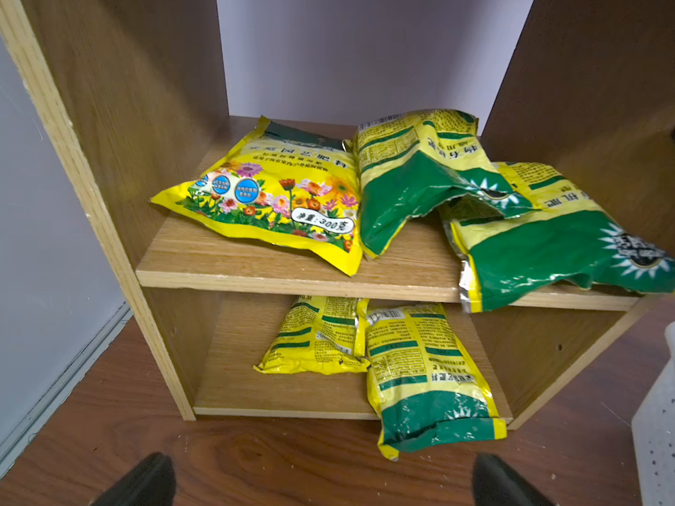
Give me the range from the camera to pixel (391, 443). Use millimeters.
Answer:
Roughly 240 millimeters
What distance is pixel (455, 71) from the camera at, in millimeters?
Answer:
Roughly 445 millimeters
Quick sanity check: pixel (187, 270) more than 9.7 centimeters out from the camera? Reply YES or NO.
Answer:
YES
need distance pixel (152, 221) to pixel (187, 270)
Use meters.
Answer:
Roughly 0.041 meters
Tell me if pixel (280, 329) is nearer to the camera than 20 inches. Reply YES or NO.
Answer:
YES
